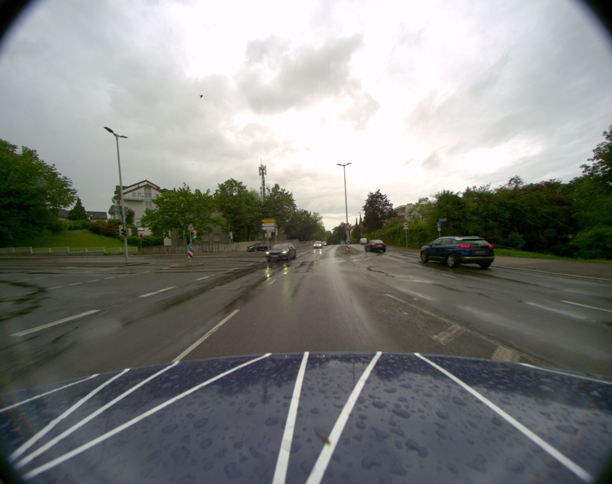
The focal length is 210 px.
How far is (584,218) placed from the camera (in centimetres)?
2348

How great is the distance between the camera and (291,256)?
1923 cm

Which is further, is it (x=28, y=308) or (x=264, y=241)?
(x=264, y=241)

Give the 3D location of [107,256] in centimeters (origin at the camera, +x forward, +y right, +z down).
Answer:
(2954, -2751, 160)

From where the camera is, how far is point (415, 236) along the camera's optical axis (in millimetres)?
26578

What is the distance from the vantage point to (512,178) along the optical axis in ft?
94.5

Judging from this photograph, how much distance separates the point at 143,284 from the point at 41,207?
40.0 meters

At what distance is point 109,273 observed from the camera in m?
13.5

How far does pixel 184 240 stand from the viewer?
41.6m

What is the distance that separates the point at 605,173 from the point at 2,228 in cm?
6443

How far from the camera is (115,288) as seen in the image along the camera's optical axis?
8.98 m

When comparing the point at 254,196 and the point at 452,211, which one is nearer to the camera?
the point at 452,211

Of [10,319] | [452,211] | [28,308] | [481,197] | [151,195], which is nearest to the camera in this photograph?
[10,319]

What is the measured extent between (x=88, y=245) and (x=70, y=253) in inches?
409

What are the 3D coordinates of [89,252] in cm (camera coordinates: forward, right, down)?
(2978, -3019, 108)

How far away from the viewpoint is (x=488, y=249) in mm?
9561

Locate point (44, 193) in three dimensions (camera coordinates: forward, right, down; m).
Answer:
(32.90, -40.21, -7.78)

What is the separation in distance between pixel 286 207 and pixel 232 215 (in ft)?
36.2

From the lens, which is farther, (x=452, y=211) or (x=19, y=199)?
(x=19, y=199)

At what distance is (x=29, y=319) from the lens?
205 inches

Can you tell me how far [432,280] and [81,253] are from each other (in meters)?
41.7

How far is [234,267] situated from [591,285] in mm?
16699

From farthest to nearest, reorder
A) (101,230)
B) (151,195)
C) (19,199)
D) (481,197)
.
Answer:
(151,195), (101,230), (19,199), (481,197)
